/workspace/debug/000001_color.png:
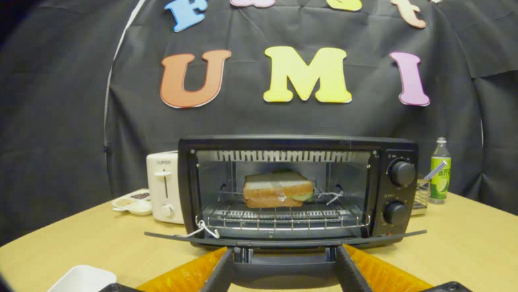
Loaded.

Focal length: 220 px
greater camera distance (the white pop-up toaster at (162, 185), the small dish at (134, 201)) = small dish
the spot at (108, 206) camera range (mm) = 503
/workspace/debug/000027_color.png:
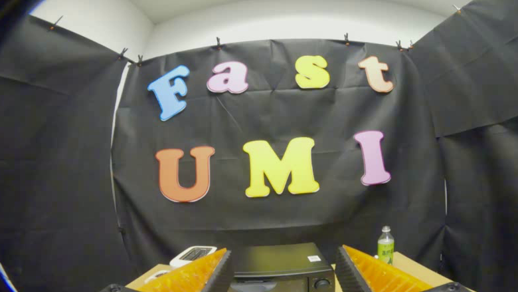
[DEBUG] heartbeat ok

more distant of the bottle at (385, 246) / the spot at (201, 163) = spot at (201, 163)
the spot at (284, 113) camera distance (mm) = 1124
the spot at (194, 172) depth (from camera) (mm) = 1049
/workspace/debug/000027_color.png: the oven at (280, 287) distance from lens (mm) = 396
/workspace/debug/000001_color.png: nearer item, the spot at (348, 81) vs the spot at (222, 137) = spot at (222, 137)
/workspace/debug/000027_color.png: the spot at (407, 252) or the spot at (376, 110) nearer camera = spot at (407, 252)
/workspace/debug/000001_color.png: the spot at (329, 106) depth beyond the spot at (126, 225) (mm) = 407
